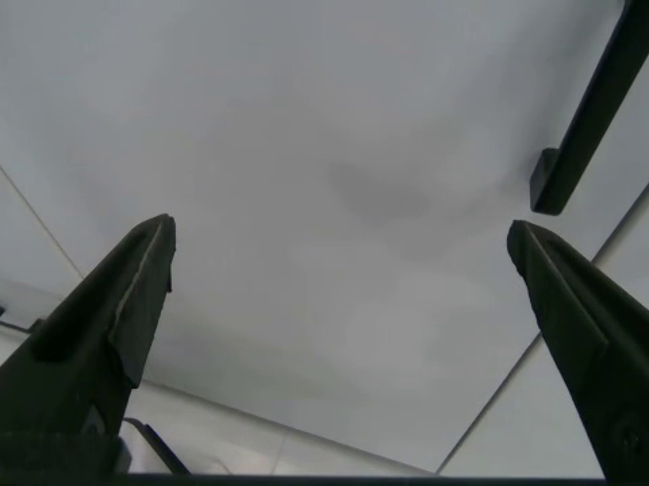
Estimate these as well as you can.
Is the long black door handle at (596,110) in excess of 6 cm from the lens?
Yes.
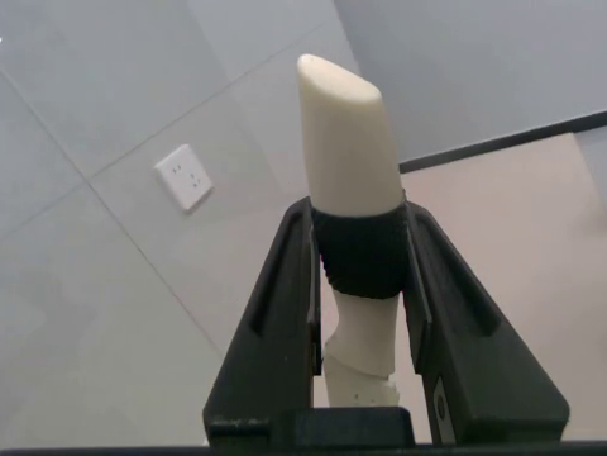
Is the point at (275,82) in excess of 200 cm from the lens?
No.
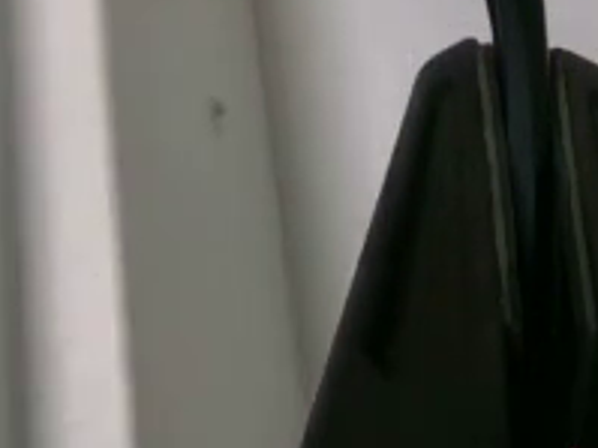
Is the point at (97,404) in excess of 10 cm from the lens?
Yes.
